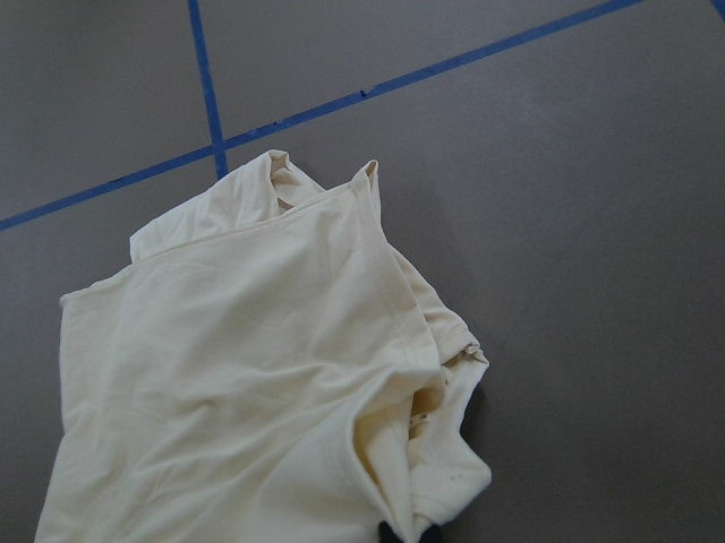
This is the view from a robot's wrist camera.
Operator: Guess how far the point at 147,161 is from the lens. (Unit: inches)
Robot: 17.5 inches
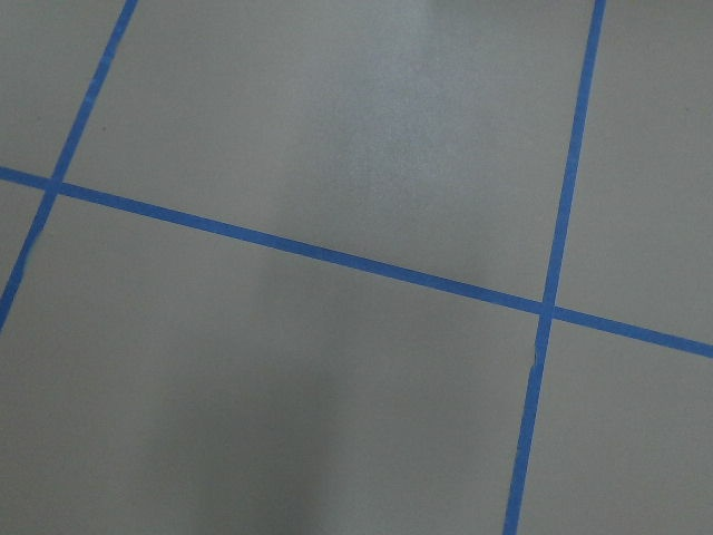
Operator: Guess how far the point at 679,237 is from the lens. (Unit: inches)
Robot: 16.6 inches
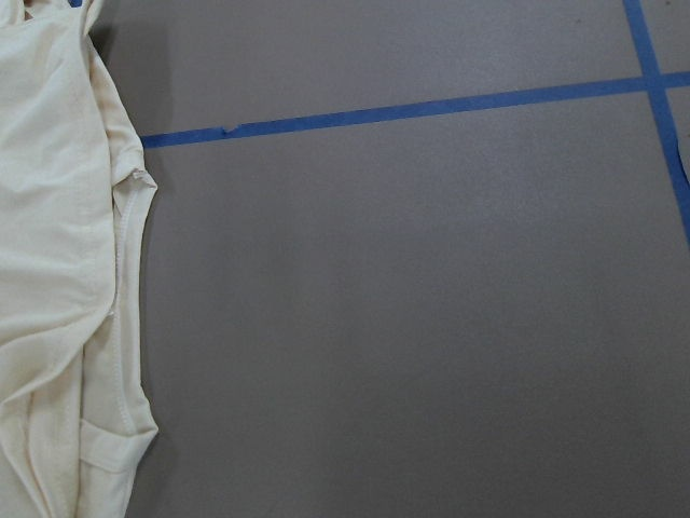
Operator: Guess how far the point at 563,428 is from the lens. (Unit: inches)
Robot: 9.6 inches
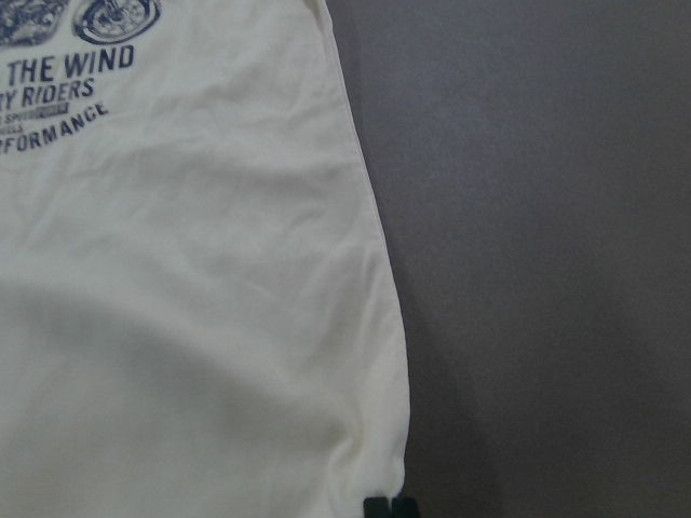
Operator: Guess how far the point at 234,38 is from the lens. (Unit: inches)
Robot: 11.0 inches
